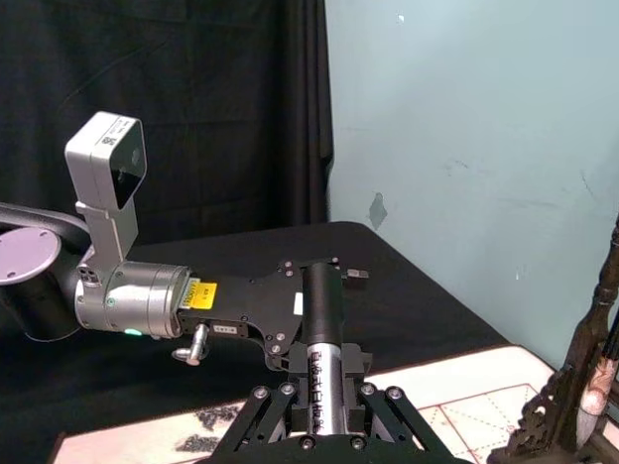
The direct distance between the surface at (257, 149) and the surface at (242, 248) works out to 12.3 inches.
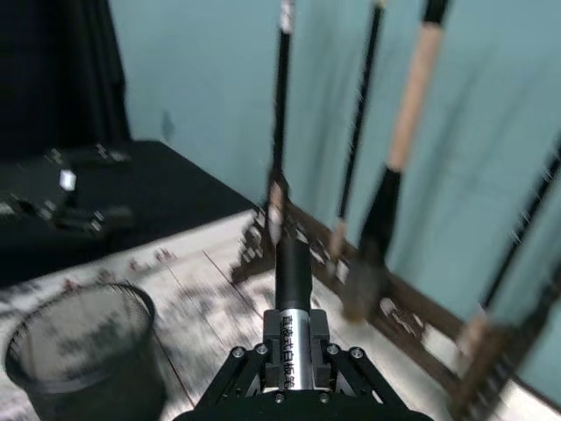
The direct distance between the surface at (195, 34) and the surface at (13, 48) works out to 20.9 inches.
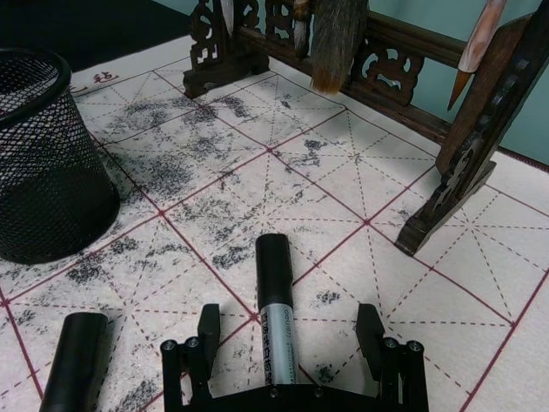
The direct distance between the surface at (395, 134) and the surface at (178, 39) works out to 12.0 inches.
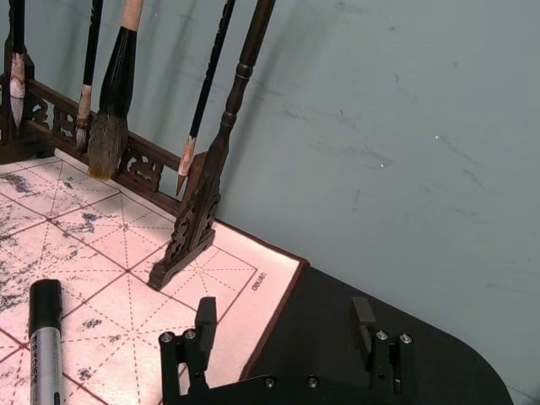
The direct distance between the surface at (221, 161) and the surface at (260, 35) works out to 4.2 inches.
